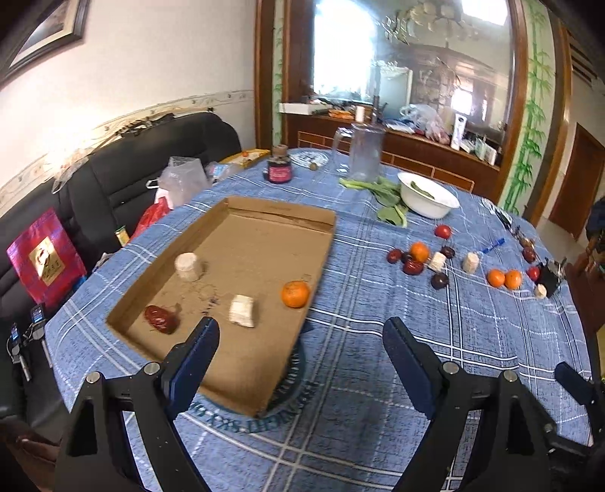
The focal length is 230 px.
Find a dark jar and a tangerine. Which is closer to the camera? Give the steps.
Dark jar: at (279, 170), depth ≈ 51.9 cm
Tangerine: at (295, 293), depth ≈ 25.1 cm
Comparison: 25.1 < 51.9
Answer: tangerine
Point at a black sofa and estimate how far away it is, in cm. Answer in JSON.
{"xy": [114, 170], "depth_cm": 77.6}
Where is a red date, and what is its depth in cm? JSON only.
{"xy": [161, 318], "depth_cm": 21.5}
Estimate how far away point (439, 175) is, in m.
0.872
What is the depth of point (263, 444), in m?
0.148
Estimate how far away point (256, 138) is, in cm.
147.2
